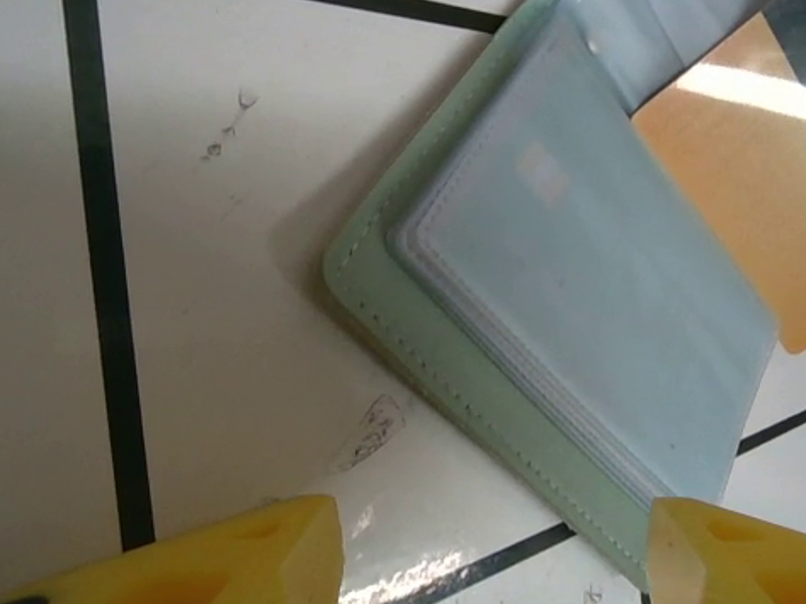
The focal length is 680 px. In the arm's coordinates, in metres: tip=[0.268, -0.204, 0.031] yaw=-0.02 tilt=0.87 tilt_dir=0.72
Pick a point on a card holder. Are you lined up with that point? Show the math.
Card holder: pixel (539, 313)
Going straight down, the gripper lands at: (402, 498)
Offset right in the picture ≈ 0.020 m
Offset up in the picture ≈ 0.030 m
Picture right, in the arm's axes = (cos(yaw), sin(yaw)) = (cos(-0.02), sin(-0.02)) = (1.000, -0.020)
Picture up, in the arm's axes = (-sin(yaw), cos(yaw)) = (0.020, 1.000)
Move = offset right · picture right + offset up · picture up = 0.020 · (1.000, -0.020) + 0.030 · (0.020, 1.000) = (0.021, 0.030) m
Target = tip + move = (0.268, -0.204) + (0.021, 0.030) = (0.289, -0.174) m
Distance to move = √(0.021² + 0.030²) = 0.037 m
Lined up (within 0.02 m)? 0.037 ≥ 0.02, so no
